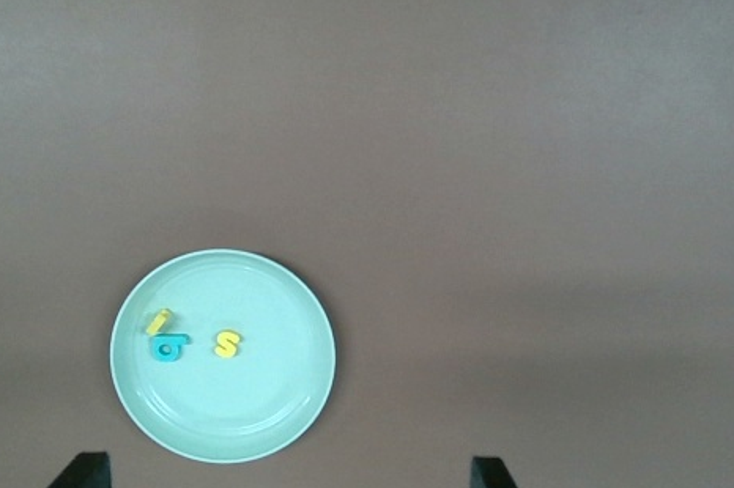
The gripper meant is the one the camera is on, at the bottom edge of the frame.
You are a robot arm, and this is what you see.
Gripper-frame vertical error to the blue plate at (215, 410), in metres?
0.138 m down
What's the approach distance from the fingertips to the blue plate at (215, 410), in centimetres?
39.2 cm
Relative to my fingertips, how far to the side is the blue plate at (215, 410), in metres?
0.099 m to the left
